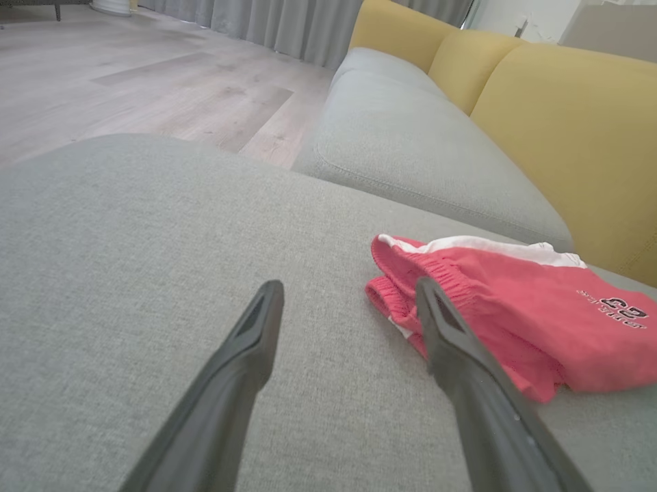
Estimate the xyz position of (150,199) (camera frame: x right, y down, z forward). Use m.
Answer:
(-0.147, -0.039, 0.286)

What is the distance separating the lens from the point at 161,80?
1.68 meters

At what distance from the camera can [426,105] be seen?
1052 millimetres

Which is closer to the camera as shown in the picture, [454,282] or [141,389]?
[141,389]

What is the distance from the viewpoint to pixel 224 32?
3277mm

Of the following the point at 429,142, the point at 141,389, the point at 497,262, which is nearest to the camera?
the point at 141,389

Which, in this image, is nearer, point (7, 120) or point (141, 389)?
point (141, 389)

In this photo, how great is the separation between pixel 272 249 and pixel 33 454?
0.17m

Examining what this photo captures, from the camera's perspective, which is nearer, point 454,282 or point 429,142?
point 454,282

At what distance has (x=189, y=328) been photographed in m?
0.19

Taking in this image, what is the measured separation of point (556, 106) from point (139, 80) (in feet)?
5.53

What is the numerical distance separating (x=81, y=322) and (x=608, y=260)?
0.78m

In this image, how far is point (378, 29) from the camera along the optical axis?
2425 millimetres

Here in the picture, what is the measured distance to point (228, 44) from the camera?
2.92m

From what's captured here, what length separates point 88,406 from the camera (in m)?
0.15

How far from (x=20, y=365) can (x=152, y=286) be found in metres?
0.07

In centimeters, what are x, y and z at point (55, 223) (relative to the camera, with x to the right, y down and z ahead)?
(-18.9, -1.6, 23.8)

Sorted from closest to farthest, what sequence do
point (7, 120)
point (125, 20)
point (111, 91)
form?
point (7, 120), point (111, 91), point (125, 20)

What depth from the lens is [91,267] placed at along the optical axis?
0.694 feet

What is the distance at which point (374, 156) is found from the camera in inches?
23.35

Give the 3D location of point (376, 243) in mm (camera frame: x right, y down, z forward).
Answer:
(36, -2, 244)

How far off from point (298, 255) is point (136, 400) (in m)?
0.14

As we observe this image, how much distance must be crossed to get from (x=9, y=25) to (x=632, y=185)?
2715 mm
